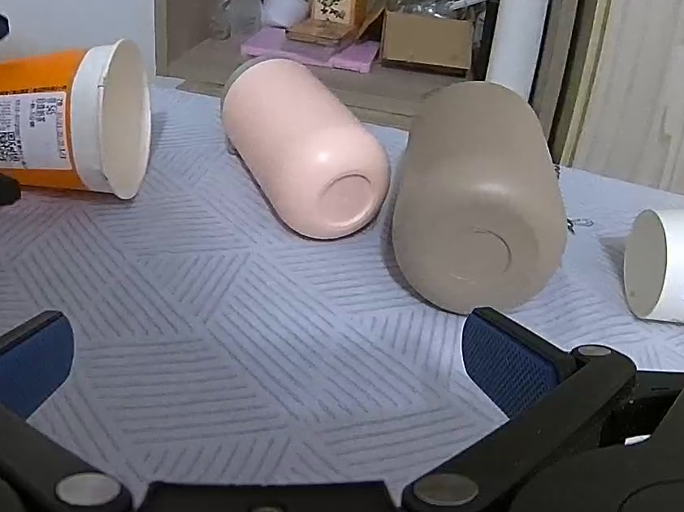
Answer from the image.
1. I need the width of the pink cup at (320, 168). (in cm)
5.6 centimetres.
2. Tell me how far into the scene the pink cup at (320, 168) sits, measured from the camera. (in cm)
26.8 centimetres.
